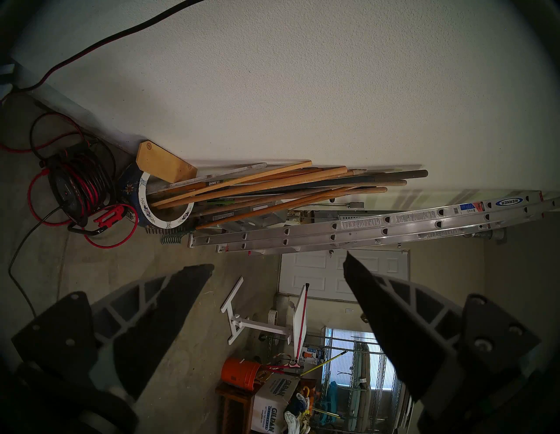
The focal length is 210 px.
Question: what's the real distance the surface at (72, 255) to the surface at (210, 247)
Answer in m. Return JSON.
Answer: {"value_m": 1.22}

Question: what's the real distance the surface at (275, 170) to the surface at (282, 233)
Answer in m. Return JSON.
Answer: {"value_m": 0.60}

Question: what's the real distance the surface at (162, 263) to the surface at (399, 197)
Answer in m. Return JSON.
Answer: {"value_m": 1.69}

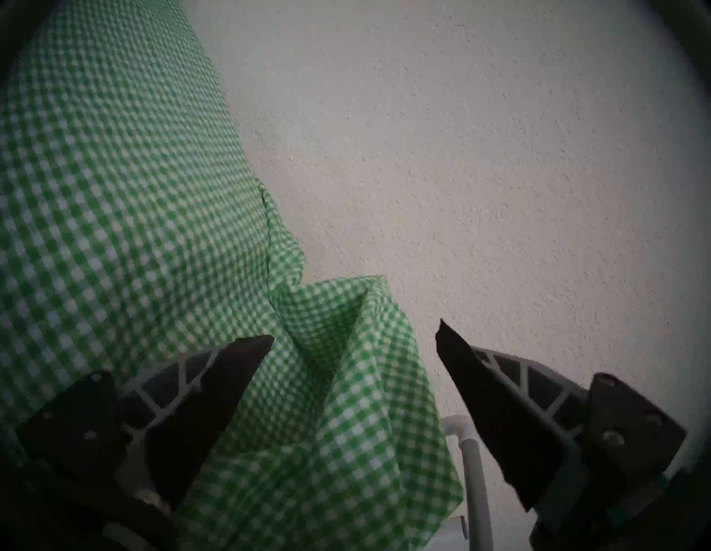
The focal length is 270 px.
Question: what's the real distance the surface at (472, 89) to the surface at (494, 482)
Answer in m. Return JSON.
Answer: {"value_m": 0.39}

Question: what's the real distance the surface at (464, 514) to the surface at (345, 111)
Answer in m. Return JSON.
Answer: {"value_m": 0.44}

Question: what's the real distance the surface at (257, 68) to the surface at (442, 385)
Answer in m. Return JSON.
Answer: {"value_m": 0.35}

